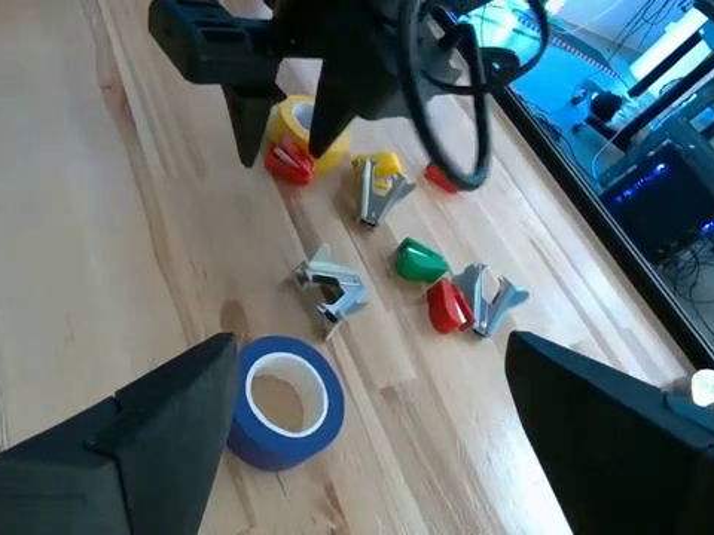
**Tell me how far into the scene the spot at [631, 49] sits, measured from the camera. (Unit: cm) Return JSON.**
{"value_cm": 379.3}

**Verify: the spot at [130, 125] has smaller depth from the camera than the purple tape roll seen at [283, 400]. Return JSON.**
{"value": false}

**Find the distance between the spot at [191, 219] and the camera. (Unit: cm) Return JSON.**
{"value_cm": 29.5}

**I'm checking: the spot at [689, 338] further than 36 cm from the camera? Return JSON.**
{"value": true}

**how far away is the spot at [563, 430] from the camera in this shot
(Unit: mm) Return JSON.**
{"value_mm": 87}

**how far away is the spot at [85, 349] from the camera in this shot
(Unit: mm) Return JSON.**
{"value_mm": 221}

